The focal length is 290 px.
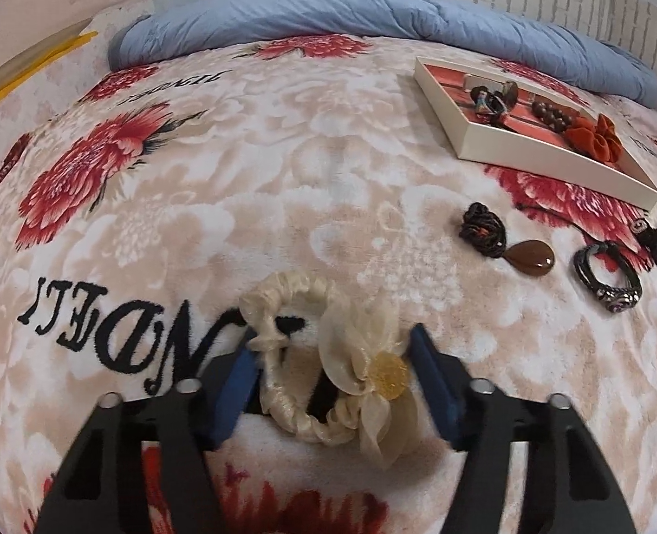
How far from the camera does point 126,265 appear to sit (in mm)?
154

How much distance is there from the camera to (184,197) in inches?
7.37

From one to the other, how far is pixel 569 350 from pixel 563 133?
1.097 feet

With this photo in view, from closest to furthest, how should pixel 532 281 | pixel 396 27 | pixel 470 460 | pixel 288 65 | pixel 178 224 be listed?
pixel 470 460 → pixel 532 281 → pixel 178 224 → pixel 288 65 → pixel 396 27

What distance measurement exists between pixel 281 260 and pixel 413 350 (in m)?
0.085

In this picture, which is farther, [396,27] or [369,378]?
[396,27]

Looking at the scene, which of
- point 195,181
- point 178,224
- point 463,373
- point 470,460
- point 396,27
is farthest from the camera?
point 396,27

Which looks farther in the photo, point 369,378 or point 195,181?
point 195,181

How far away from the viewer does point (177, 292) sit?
0.464 ft

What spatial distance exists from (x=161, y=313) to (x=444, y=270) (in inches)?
6.16

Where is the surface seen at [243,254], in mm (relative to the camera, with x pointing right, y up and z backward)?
(-47, 7, -156)

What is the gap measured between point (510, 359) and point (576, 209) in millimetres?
179

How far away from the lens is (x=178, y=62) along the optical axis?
0.534m

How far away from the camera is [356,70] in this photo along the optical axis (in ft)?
1.144

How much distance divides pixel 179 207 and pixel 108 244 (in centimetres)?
6.5

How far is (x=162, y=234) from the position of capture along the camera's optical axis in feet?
0.547

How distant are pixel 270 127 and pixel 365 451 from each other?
25.8 centimetres

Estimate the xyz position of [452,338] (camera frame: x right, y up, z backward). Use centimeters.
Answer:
(5.9, -3.5, -12.7)

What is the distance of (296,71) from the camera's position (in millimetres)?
352

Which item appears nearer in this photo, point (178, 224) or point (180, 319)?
point (180, 319)

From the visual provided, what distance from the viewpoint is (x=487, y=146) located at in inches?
7.55

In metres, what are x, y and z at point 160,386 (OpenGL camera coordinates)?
(-0.080, -0.058, -0.111)

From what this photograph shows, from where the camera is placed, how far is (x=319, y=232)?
165 millimetres
